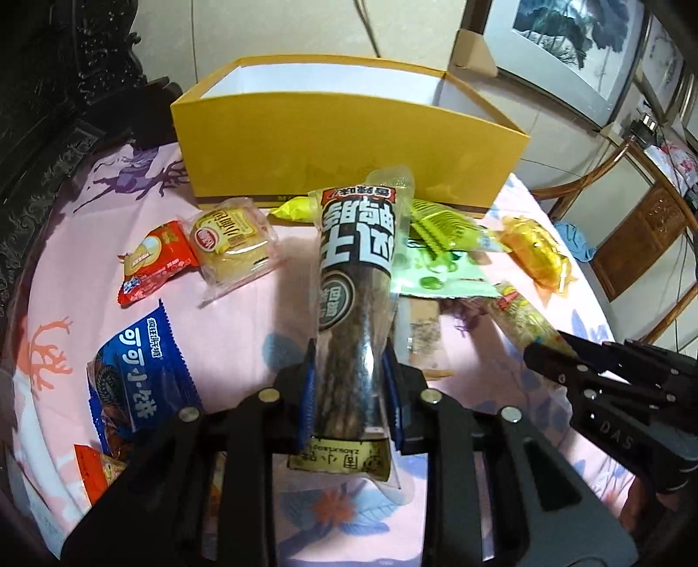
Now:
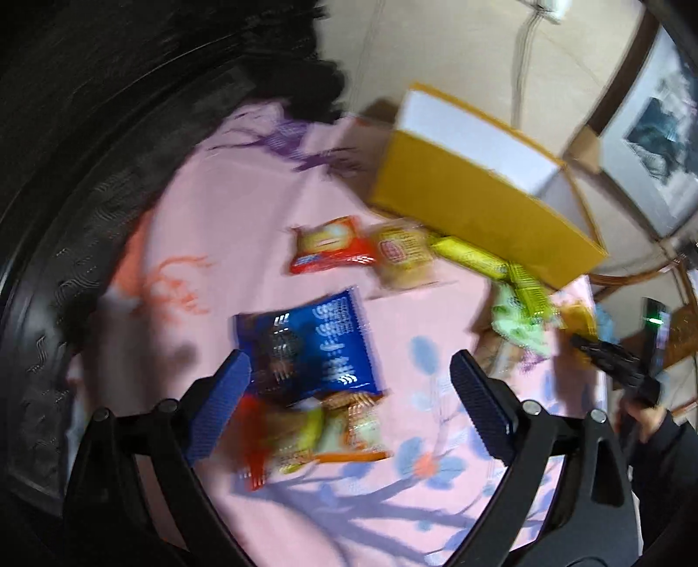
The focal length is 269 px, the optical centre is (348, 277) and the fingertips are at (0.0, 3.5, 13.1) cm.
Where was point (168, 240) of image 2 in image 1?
[38, 312]
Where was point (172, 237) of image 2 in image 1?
[40, 308]
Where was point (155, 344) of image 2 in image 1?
[41, 410]
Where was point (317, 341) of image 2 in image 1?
[126, 371]
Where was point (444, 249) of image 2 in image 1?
[288, 214]
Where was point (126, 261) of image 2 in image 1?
[22, 343]
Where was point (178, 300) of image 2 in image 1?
[49, 365]
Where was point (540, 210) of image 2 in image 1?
[397, 107]
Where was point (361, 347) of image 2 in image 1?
[170, 370]
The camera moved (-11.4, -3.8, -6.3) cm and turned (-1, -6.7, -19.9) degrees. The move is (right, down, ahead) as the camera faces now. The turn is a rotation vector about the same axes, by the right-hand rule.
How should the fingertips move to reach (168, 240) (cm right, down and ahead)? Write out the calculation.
Same point in image 1: (38, 312)
Lens distortion: too large to triangulate
Depth by eye: about 22.8 cm
Right of the camera: about -18.4 cm
Down from the camera: about -3.7 cm
Offset = (right, down, depth) - fingertips = (-18.4, -3.7, 22.8) - (0.0, 3.5, 13.1) = (-18.4, -7.2, 9.7) cm
Between the fingers? no
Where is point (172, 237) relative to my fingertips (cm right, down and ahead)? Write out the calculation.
Same point in image 1: (40, 308)
Lens distortion: too large to triangulate
Depth by eye: about 23.2 cm
Right of the camera: about -18.2 cm
Down from the camera: about -4.1 cm
Offset = (right, down, depth) - fingertips = (-18.2, -4.1, 23.2) - (0.0, 3.5, 13.1) = (-18.2, -7.6, 10.1) cm
Between the fingers? no
